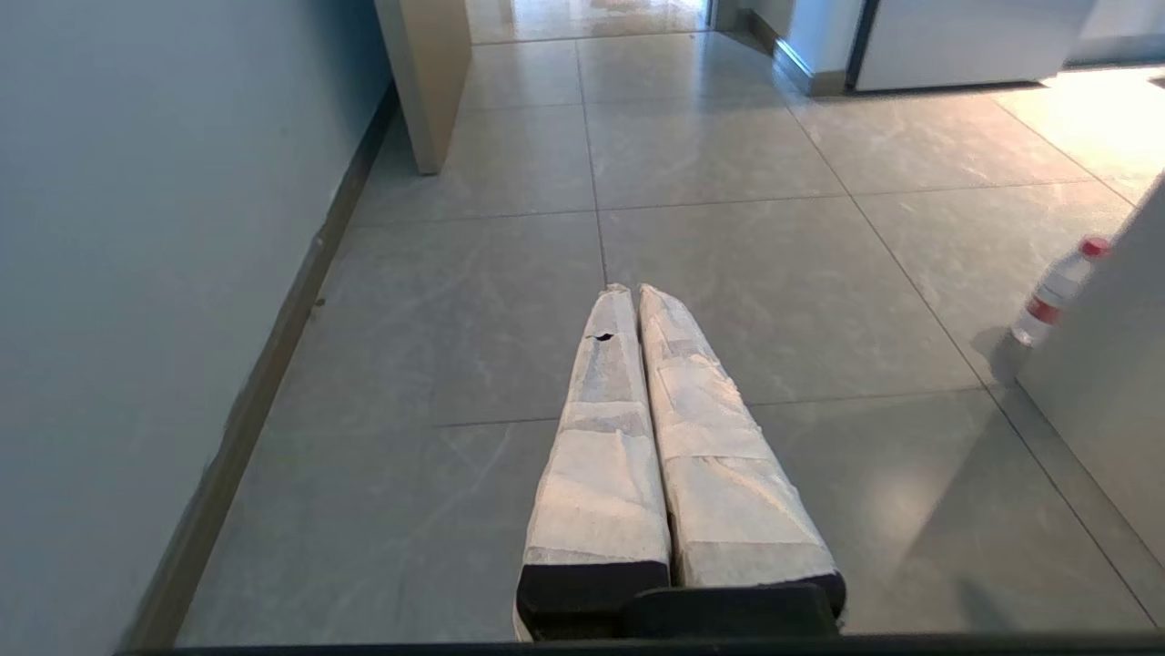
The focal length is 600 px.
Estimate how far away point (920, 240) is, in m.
1.284
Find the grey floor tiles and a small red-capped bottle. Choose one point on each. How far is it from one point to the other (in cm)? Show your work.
Grey floor tiles: pixel (774, 274), depth ≈ 121.6 cm
Small red-capped bottle: pixel (1056, 292), depth ≈ 96.3 cm
Difference across the image ≈ 38.5 cm
Depth difference = 121.6 − 96.3 = 25.3 cm
Straight-line distance = √(difference across the image² + depth difference²) = √(38.5² + 25.3²) = 46.1 cm
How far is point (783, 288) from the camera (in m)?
1.186
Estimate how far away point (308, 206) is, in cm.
124.4
